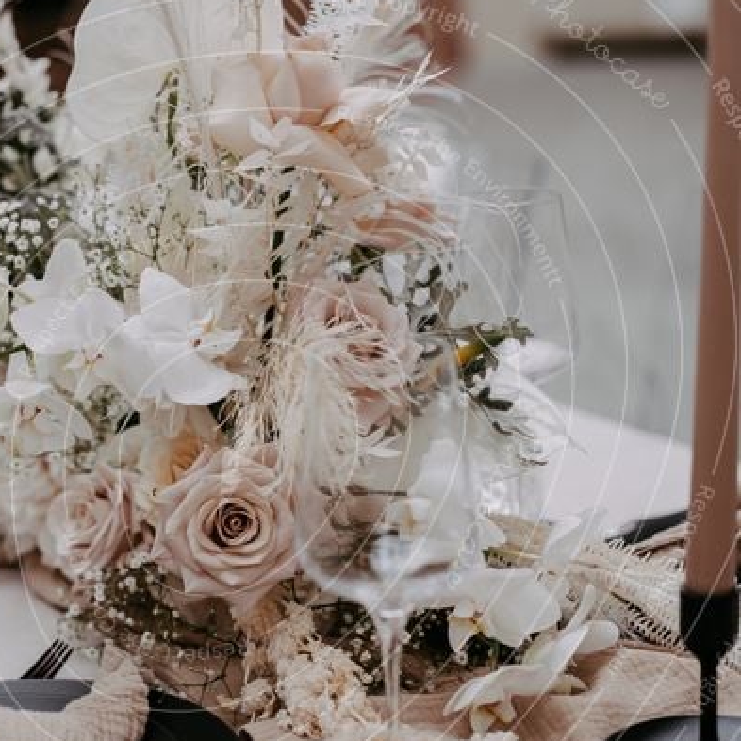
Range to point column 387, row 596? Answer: It's roughly 103.4 centimetres from the lens.
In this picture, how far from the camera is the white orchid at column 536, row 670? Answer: Maybe 114.7 centimetres.
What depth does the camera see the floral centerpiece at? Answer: Somewhere near 125.6 centimetres.
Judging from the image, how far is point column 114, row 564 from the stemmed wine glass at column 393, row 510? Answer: The distance is about 22.6 centimetres.
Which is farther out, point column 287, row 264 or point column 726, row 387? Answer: That's point column 287, row 264.
